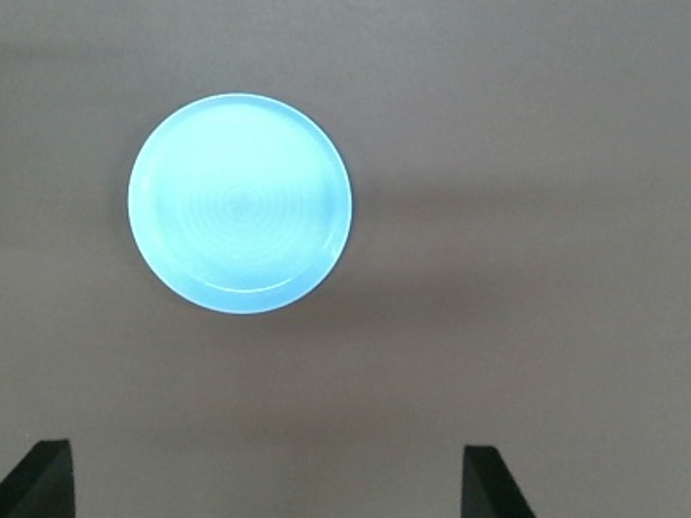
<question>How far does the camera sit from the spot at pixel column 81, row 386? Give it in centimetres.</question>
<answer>60.0 centimeters</answer>
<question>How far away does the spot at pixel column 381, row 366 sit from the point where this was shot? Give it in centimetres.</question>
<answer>60.3 centimeters</answer>
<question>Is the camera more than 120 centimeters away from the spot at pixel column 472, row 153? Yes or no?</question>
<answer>no</answer>
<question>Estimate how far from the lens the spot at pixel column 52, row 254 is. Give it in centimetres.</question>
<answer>56.9 centimeters</answer>
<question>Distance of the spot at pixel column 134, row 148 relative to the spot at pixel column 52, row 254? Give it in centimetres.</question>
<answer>12.1 centimeters</answer>
